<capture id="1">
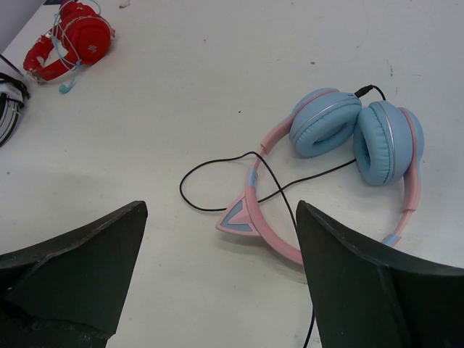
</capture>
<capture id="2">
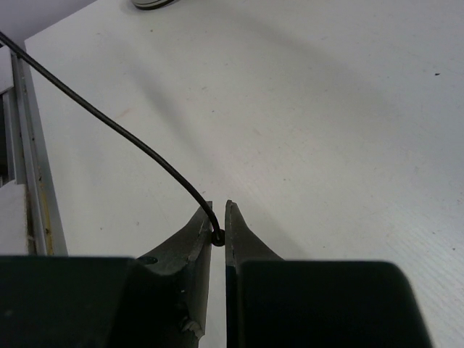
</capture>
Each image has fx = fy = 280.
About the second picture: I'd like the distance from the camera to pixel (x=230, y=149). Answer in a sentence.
The camera is 28 cm from pixel (x=230, y=149).

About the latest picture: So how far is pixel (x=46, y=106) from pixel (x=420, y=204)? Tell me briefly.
Best guess: 47 cm.

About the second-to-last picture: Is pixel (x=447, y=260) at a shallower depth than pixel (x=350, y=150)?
yes

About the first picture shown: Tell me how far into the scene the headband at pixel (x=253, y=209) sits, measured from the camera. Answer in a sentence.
I'd say 32 cm.

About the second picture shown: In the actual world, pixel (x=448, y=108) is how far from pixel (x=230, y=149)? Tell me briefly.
Approximately 19 cm.

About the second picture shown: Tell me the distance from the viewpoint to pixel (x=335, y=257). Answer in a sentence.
That's 20 cm.

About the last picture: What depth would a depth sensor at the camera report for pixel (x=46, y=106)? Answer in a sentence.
It's about 41 cm away.

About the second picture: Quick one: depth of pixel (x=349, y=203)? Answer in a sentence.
Its depth is about 22 cm.

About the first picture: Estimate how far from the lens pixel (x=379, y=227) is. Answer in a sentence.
It's roughly 31 cm from the lens.

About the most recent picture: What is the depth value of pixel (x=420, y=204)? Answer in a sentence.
It's roughly 20 cm from the lens.

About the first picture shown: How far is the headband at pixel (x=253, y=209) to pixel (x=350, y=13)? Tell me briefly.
About 39 cm, straight-line.

